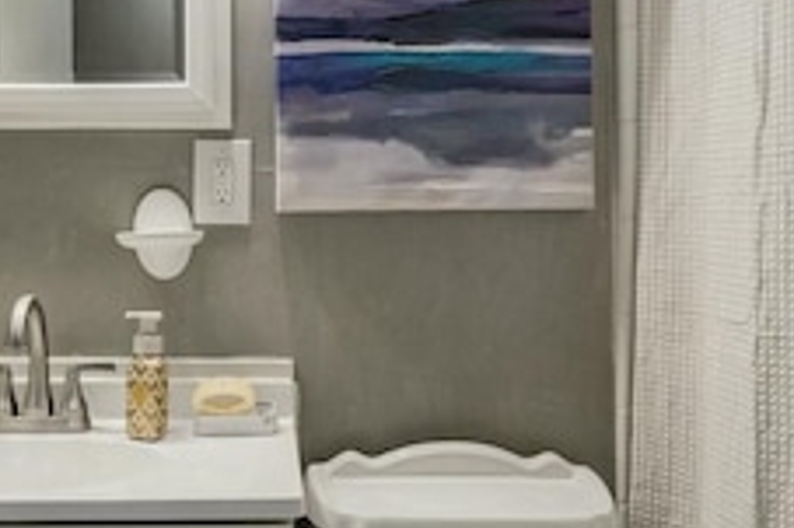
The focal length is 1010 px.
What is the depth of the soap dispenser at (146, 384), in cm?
156.5
